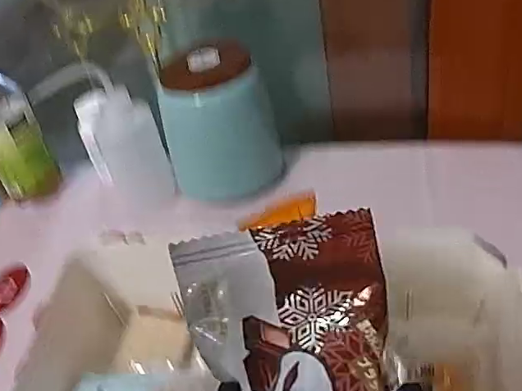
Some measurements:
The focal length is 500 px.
If you listed the objects in the order a Hebrew reader scans a line, which comes first, the brown snack packet near (318, 358) or the teal canister?
=> the brown snack packet
If the picture were mirrored vertically, on which side of the teal canister would the brown snack packet near (318, 358) show up, left or right?
=> right
Measuring in pixels up from the bottom edge of the photo, is the teal canister at a greater height than the brown snack packet near (318, 358)?
=> yes
